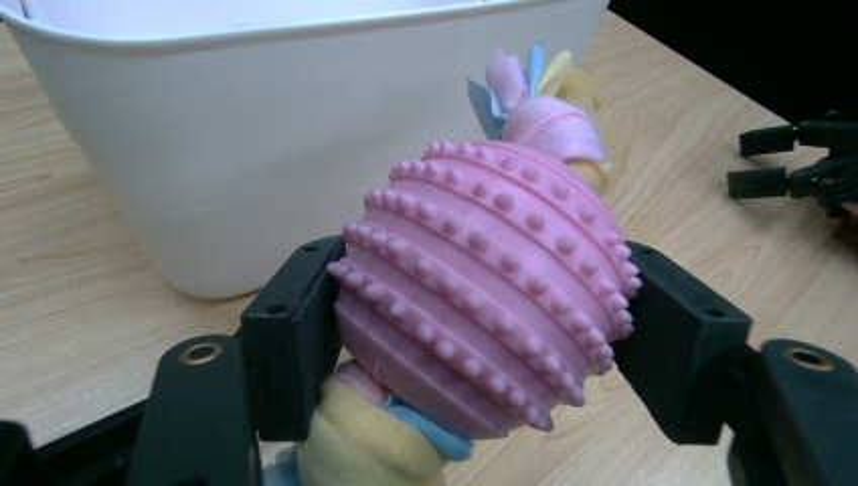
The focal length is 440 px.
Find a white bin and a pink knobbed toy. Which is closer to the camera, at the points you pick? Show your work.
White bin: pixel (239, 128), depth ≈ 14.5 cm
Pink knobbed toy: pixel (486, 274), depth ≈ 6.8 cm
Compare the depths: 6.8 < 14.5
Closer: pink knobbed toy
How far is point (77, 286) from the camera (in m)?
0.218
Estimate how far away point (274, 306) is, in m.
0.071
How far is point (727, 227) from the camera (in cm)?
34.8
